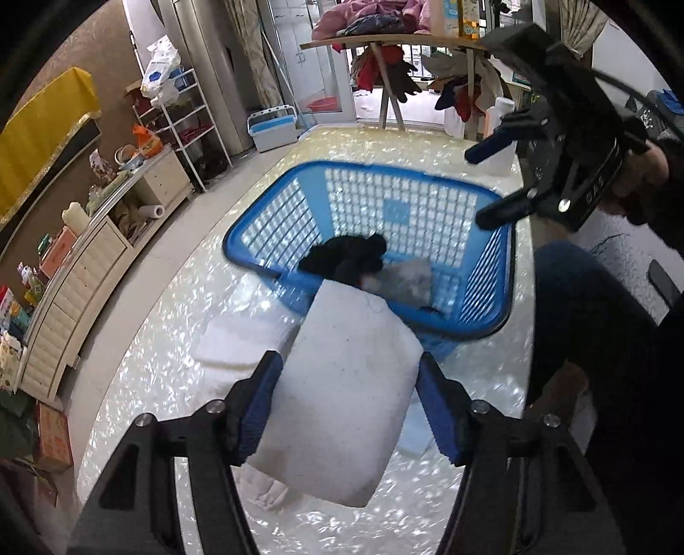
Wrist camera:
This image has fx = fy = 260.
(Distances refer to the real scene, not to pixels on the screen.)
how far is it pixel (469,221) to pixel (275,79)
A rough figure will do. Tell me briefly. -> approx 2097 millimeters
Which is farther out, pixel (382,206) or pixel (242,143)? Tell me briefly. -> Pixel (242,143), I'd say.
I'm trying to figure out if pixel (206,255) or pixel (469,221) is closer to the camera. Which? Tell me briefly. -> Pixel (469,221), I think.
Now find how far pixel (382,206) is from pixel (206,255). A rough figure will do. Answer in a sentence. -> It comes to 340 millimeters.
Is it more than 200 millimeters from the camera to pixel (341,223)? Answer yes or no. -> Yes.
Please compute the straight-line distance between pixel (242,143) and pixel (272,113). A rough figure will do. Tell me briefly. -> Best guess: 330 millimeters.
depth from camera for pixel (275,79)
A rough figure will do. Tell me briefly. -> 1513 millimeters or so.
